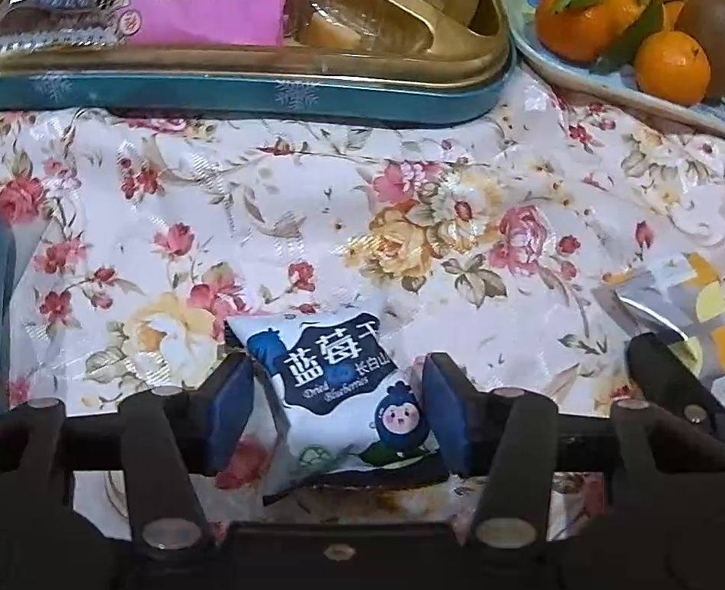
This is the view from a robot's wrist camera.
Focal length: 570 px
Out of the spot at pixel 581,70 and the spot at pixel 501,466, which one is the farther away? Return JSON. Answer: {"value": "spot at pixel 581,70"}
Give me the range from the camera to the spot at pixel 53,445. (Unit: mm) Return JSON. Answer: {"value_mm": 76}
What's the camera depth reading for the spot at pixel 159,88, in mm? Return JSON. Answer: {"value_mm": 194}
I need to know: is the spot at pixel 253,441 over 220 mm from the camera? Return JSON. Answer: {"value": false}
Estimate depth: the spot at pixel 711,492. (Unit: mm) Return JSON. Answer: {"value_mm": 63}
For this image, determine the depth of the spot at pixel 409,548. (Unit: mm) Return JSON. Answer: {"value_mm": 62}
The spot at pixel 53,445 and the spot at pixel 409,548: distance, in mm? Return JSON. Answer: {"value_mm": 55}
